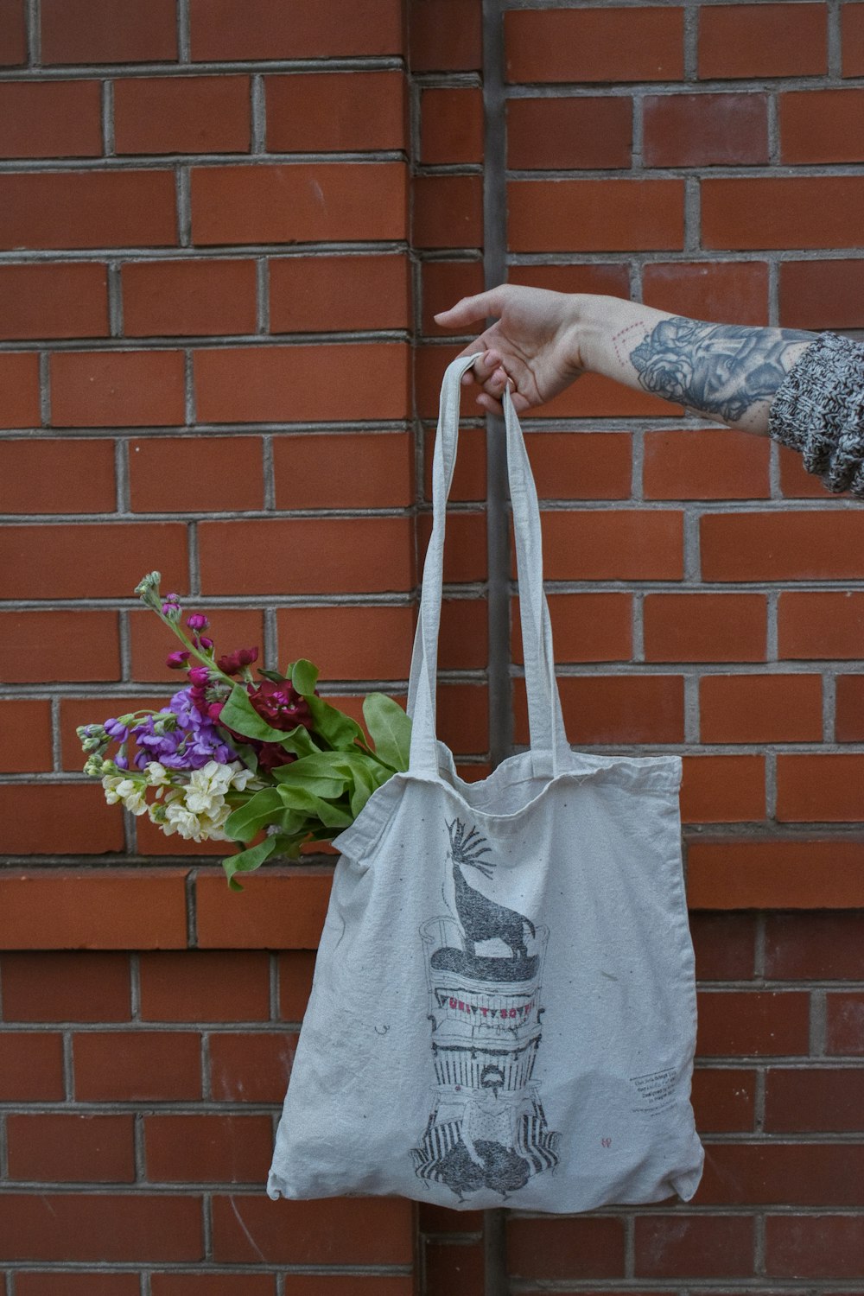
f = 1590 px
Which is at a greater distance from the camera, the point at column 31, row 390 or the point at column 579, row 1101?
point at column 31, row 390

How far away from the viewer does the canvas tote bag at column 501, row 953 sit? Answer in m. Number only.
1.31

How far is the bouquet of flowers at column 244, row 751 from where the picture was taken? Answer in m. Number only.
1.33

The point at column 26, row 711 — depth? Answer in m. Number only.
1.57

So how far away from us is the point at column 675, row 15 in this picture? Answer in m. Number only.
1.57

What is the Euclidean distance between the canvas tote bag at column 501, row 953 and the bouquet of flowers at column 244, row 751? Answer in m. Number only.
0.27

